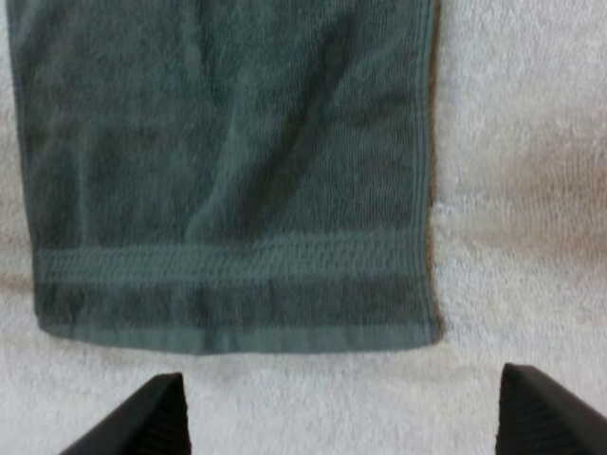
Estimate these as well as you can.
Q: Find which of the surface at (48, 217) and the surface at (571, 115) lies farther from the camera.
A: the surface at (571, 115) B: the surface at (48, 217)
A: B
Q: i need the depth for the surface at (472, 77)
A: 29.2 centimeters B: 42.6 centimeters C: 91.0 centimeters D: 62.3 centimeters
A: A
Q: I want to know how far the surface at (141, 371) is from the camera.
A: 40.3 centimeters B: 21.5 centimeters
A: A
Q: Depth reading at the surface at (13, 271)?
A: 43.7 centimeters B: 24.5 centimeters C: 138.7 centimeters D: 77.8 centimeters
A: A
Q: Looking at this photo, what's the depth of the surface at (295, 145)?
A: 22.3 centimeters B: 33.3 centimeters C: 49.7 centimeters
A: B
